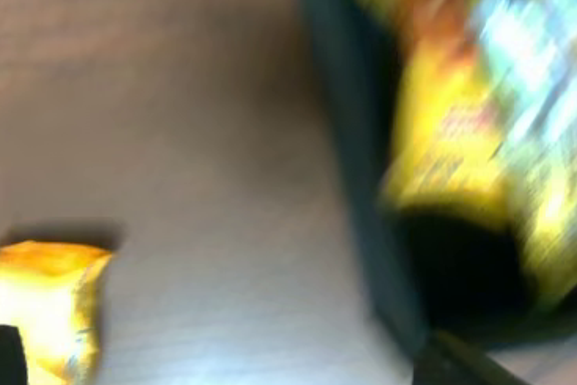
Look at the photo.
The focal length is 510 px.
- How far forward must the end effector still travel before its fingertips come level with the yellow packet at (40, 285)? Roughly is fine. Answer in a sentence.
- Moving straight along its axis, the tool tip reaches the level of the yellow packet at (40, 285) after 11 cm.
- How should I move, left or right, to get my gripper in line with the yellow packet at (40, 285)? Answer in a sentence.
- Relative to the gripper, the yellow packet at (40, 285) is on the left.
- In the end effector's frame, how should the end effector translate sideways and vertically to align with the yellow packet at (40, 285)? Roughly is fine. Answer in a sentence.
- It's 8 cm left and 7 cm down in the gripper's frame.
